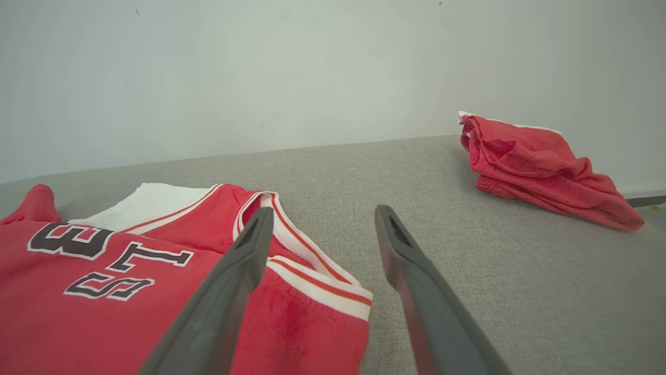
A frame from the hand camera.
Query: In the actual world, the spot at (484, 47) is how far from the spot at (494, 170)? Reply in plain English.
Result: In the real scene, the spot at (484, 47) and the spot at (494, 170) are separated by 16.2 inches, point to point.
Query: Determine whether the spot at (390, 152) is located at a distance greater than 37 inches from the camera. (Y/N)
Result: N
Query: is the camera less than 10 inches away from the spot at (484, 47)
(Y/N)
Result: N
Query: What depth would a depth sensor at the camera report for the spot at (594, 149)? Reply in plain English.
Result: In this image, the depth of the spot at (594, 149) is roughly 24.4 inches.
Query: Let me know whether the spot at (401, 283) is farther from the camera than 2 inches. (Y/N)
Result: Y
Query: Checking: how far is the spot at (491, 322) from my camera right now? Reply in plain English.
Result: The depth of the spot at (491, 322) is 6.8 inches.
Query: Which one is farther, camera-wise: the spot at (494, 170) or the spot at (106, 36)? Reply in plain English.
Result: For the spot at (494, 170) versus the spot at (106, 36), the deeper object is the spot at (106, 36).
